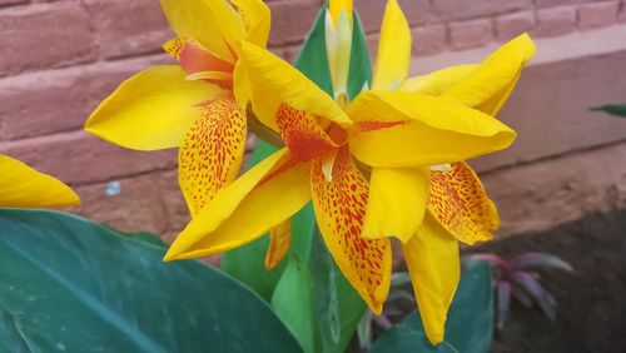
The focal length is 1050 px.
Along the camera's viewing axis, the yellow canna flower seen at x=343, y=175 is 40.6 cm out.
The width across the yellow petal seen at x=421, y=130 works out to 2.6 cm.
